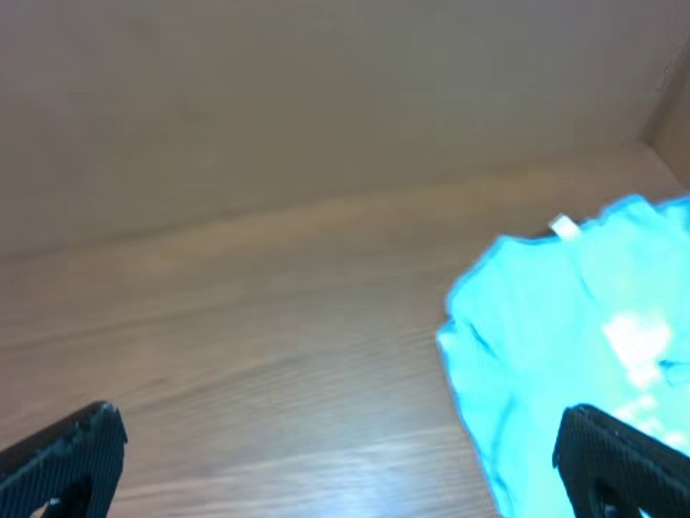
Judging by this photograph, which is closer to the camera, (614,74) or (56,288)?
(614,74)

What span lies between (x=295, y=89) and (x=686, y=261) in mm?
529

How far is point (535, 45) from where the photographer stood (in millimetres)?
559

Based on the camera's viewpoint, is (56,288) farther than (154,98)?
Yes

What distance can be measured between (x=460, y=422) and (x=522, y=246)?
25.2 cm

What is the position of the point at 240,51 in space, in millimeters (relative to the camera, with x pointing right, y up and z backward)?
(-115, 228, -508)

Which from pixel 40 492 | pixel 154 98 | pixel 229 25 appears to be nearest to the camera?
pixel 40 492

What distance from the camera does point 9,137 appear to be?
544 millimetres

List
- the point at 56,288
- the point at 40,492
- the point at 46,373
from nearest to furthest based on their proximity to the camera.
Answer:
the point at 40,492, the point at 46,373, the point at 56,288

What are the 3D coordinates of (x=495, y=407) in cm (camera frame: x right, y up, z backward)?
(16.5, -16.3, -51.2)

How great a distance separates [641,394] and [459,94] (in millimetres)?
410

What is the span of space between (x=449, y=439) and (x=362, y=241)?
29.6cm

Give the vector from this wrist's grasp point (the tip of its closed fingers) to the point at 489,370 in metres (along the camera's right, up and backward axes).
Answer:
(0.166, -0.093, -0.438)

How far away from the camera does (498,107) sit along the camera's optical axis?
0.63 meters

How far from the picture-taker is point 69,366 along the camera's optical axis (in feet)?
1.98

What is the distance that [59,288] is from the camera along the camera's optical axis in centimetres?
68.3

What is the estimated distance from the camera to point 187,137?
1.926ft

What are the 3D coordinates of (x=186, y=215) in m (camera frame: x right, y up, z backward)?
(-0.239, 0.066, -0.698)

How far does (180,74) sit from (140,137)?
0.355 ft

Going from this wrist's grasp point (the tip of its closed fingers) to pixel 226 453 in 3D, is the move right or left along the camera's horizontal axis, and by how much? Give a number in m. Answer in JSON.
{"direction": "left", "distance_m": 0.131}

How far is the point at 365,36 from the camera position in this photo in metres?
0.52

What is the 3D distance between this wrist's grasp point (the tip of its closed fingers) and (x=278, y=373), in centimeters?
49.3

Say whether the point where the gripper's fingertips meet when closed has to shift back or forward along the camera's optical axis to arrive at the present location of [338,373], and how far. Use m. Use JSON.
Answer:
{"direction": "forward", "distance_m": 0.467}

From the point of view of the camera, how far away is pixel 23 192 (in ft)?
2.01

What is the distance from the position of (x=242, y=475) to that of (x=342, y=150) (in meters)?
0.42

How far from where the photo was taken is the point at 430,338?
0.58 metres

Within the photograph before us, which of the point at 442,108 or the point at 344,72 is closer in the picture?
the point at 344,72
